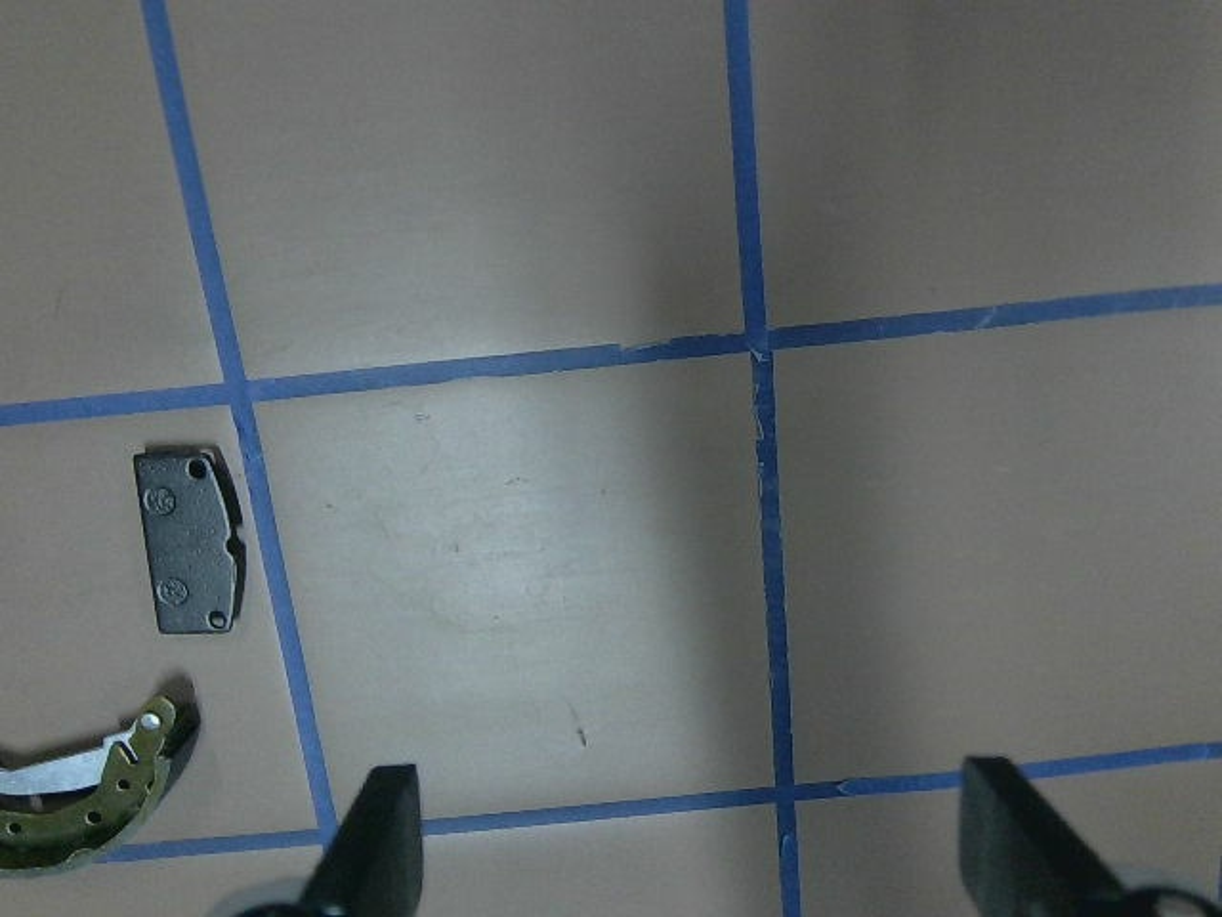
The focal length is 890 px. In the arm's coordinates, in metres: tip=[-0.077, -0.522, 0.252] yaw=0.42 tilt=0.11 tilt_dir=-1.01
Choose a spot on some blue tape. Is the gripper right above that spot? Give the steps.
Blue tape: pixel (302, 682)
Where the gripper would land: (636, 461)
Gap right in the image: about -0.171 m
Gap up in the image: about -0.111 m
Image right, in the arm's axes = (cos(yaw), sin(yaw)) = (cos(0.42), sin(0.42)) = (0.913, 0.408)
Image up, in the arm's axes = (-sin(yaw), cos(yaw)) = (-0.408, 0.913)
Move = gap right * image right + gap up * image up = -0.171 * (0.913, 0.408) + (-0.111) * (-0.408, 0.913) = (-0.111, -0.171) m
New position = tip + move = (-0.077, -0.522) + (-0.111, -0.171) = (-0.188, -0.693) m
Length of the move = sqrt((-0.111)^2 + (-0.171)^2) = 0.204 m
Lined up (within 0.02 m)? 0.204 >= 0.02, so no
